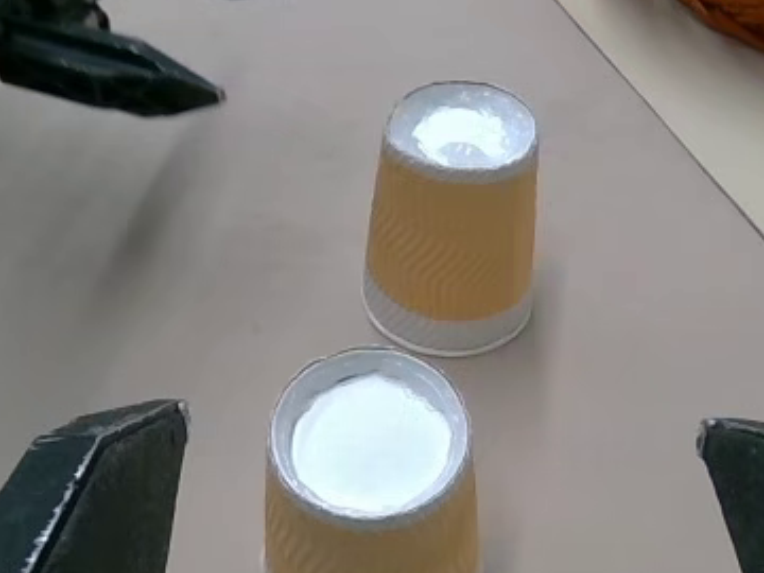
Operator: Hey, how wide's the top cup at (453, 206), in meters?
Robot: 0.059 m
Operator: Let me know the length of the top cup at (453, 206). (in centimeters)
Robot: 10.1 cm
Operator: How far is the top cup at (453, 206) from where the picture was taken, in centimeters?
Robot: 28.5 cm
